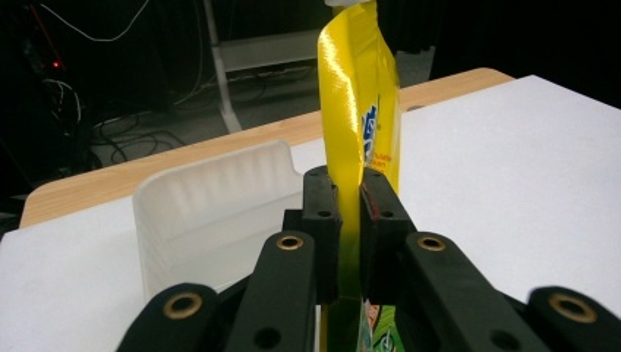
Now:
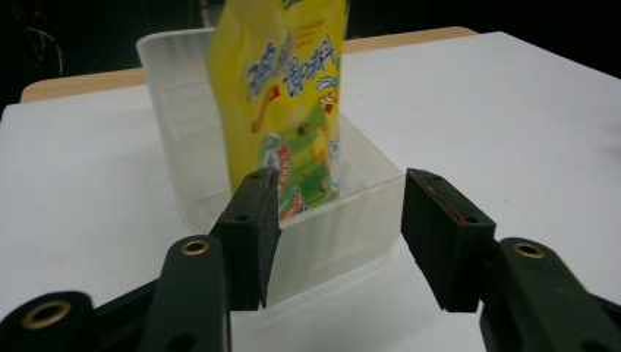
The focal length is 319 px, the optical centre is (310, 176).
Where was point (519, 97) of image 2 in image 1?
[572, 172]
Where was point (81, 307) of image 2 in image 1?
on the gripper
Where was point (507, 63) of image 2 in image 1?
[550, 121]
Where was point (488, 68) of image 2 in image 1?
[529, 130]
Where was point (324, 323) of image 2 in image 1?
out of view
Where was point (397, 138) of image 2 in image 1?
hidden
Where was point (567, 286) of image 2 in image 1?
on the gripper
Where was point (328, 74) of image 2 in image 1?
hidden
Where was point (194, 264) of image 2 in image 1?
on the gripper
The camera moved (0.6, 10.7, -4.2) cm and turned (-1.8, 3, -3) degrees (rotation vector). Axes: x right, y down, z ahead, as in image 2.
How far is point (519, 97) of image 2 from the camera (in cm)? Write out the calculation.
Match in image 1: (572, 172)
Lens distortion: small
Corrected for the turn = (572, 172) rotated by (1.8, -3, 3) degrees = (545, 175)
Disparity in y = 175 - 97 = 78 px
Pixels from centre = 175 - 176 = -1 px
Depth = (focal length * move down - pixels from centre * move ahead) / disparity = (319 * 10.7 - (-1) * (-4.2)) / 78 = (3413.3 - 4.2) / 78 = 3409.1 / 78 = 43.7 cm
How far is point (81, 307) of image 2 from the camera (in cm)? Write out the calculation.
Match in image 1: it moves with the camera, so can't triangulate
Estimated depth ≈ 5.5 cm
